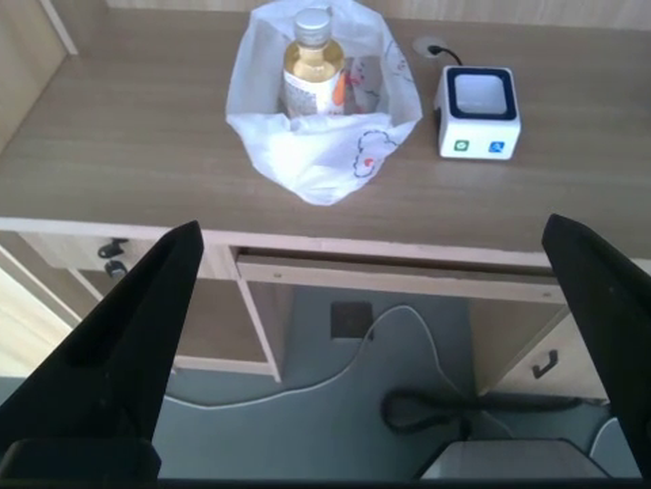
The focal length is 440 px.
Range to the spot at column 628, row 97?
68.5 centimetres
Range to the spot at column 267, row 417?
110.6 centimetres
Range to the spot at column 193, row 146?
62.5 centimetres
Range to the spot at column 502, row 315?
97.7 centimetres
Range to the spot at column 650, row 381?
8.7 centimetres
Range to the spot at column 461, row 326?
122.9 centimetres
